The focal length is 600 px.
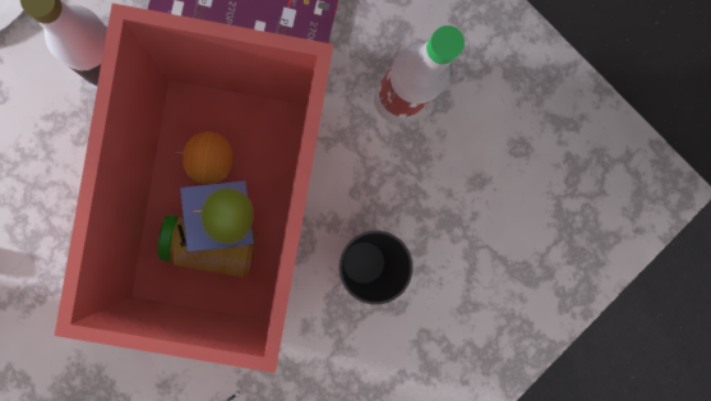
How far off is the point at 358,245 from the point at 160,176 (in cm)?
26.3

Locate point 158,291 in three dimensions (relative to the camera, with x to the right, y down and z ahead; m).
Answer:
(-0.246, 0.114, 0.726)

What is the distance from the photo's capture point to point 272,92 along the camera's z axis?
0.720m

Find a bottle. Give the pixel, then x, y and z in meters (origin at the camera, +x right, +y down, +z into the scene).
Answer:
[68, 30], at (-0.270, -0.160, 0.552)

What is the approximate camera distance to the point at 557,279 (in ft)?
2.603

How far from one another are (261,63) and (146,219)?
0.867 ft

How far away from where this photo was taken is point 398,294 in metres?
0.663

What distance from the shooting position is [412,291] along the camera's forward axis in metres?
0.769

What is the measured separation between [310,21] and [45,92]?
0.343 metres

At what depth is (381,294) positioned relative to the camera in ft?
2.265

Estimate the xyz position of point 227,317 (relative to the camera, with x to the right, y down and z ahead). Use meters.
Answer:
(-0.155, 0.141, 0.707)

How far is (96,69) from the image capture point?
0.630 m

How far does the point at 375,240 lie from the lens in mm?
727

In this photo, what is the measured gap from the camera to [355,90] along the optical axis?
0.773 m
